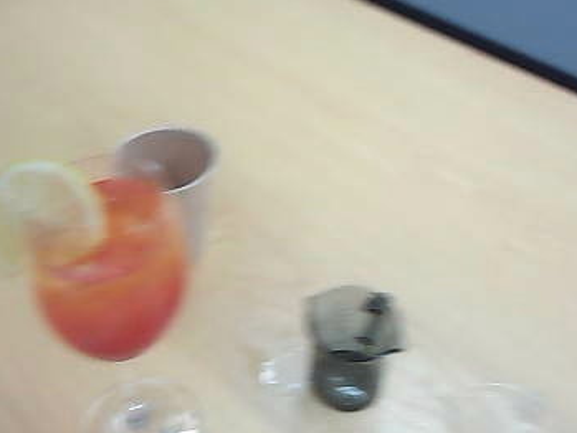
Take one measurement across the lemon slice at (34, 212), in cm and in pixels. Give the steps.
True size ≈ 4.7 cm
Opposite edges: (25, 163), (44, 264)
Size in pixels = √((44 − 25)² + (264 − 163)²) = 103 px
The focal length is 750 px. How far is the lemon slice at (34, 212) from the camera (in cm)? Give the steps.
Depth = focal length × true size / size in pixels = 750 × 4.7 / 103 = 34.2 cm
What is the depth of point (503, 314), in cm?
54.9
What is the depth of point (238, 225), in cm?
61.8
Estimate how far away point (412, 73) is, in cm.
78.8
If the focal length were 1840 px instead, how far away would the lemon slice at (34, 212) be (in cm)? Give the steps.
Depth = focal length × true size / size in pixels = 1840 × 4.7 / 103 = 84.0 cm
